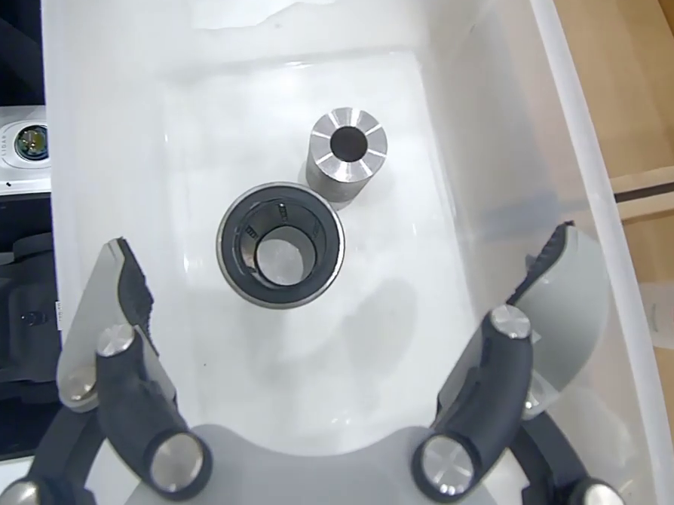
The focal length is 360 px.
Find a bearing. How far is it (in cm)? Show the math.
Pixel: (234, 255)
Opposite edges: (216, 246), (344, 246)
Span in the image = 344 - 216 = 128 px
Actual span ≈ 5.1 cm
Depth = focal length * actual span / span in the image = 360 * 5.1 / 128 = 14.3 cm
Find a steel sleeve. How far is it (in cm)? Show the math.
Pixel: (329, 163)
Opposite edges: (313, 125), (371, 178)
Span in the image = sqrt((371 - 313)^2 + (178 - 125)^2) = 79 px
Actual span ≈ 3.8 cm
Depth = focal length * actual span / span in the image = 360 * 3.8 / 79 = 17.3 cm
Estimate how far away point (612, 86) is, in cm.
24.5
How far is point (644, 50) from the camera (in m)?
0.253
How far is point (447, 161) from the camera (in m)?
0.226
